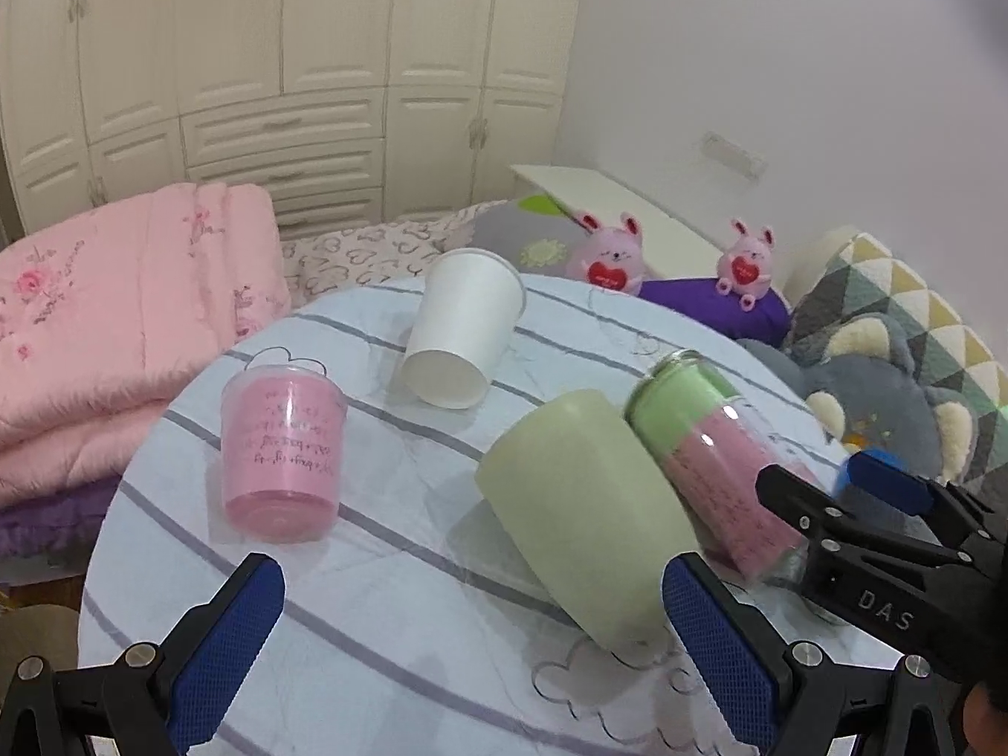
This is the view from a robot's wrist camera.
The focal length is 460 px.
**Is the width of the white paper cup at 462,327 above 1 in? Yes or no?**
Yes.

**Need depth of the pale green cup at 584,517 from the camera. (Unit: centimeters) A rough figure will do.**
Approx. 17 cm.

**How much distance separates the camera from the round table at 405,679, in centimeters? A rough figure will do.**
Approx. 17 cm.

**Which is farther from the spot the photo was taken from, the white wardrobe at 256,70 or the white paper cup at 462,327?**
The white wardrobe.

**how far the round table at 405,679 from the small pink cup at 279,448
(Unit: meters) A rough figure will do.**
Approx. 0.12 m.

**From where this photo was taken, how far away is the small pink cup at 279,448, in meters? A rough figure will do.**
Approx. 0.19 m.

